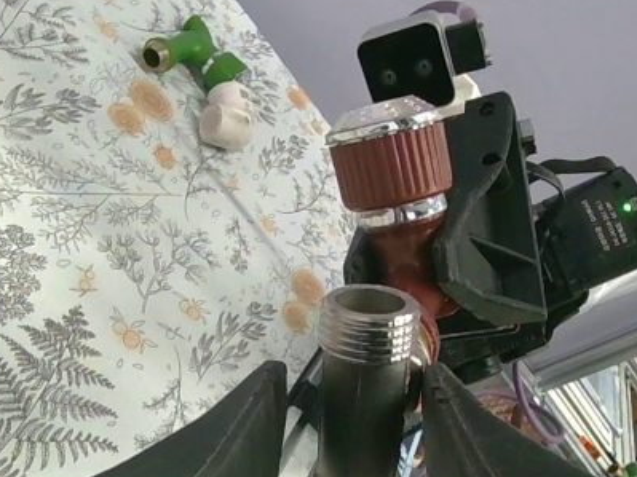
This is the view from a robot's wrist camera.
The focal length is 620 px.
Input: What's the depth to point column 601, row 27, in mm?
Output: around 657 mm
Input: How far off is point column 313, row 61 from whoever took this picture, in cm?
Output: around 77.1 cm
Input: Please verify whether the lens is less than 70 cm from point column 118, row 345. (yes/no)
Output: yes
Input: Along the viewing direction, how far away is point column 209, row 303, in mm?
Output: around 459 mm
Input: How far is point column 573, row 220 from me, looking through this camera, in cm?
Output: around 32.9 cm
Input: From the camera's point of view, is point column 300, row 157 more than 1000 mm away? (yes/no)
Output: no
